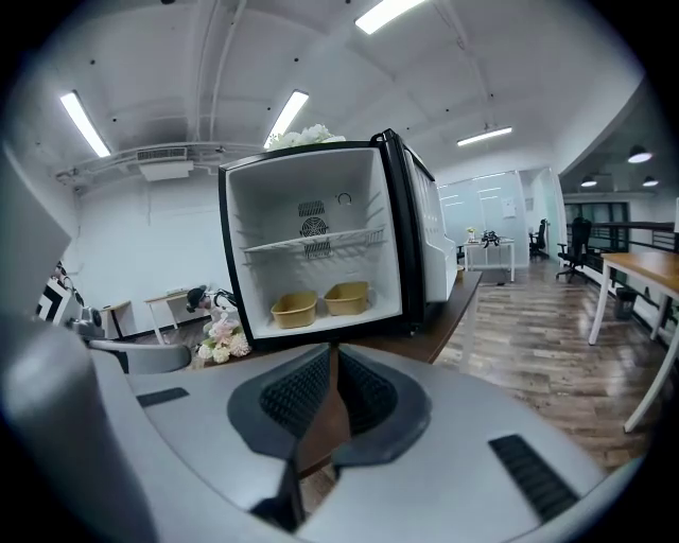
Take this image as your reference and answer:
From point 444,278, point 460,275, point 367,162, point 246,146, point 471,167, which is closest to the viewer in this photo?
point 444,278

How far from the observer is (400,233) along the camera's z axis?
35.7cm

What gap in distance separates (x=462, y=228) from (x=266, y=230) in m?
4.72

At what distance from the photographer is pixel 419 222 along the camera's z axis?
32.8cm

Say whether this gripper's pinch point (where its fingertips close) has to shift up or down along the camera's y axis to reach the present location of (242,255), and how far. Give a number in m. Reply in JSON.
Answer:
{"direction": "up", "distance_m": 0.081}

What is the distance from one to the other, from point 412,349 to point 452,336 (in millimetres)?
1489

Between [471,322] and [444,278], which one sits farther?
[471,322]

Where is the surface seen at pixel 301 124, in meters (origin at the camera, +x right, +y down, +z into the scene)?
(-0.792, -3.121, 2.788)

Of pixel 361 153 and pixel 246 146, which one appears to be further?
pixel 246 146

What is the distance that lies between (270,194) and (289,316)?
377 millimetres

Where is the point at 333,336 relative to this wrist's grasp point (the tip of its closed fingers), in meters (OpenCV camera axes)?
(-0.004, 0.120, 0.267)

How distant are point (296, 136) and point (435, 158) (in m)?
5.08

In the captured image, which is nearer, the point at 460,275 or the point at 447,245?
the point at 447,245

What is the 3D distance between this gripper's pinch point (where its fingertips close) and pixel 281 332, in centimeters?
31.1

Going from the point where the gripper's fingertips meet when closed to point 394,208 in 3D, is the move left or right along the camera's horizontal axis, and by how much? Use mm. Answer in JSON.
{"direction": "right", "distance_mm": 145}

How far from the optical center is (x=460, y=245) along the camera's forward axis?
3.63m

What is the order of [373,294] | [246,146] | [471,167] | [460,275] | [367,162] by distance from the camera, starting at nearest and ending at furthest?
1. [367,162]
2. [373,294]
3. [460,275]
4. [246,146]
5. [471,167]

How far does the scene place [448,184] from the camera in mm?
3579

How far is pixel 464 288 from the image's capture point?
559mm

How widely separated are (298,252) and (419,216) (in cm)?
40.1

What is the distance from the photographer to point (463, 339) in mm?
1215

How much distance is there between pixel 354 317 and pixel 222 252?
129.45 inches

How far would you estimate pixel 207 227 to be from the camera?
2570 mm

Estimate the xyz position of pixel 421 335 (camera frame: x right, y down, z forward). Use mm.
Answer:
(205, 170, 348)

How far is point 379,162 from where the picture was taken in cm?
34.5

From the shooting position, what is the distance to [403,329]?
1.250 ft

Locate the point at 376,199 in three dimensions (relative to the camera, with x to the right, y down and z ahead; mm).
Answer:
(102, -179, 404)
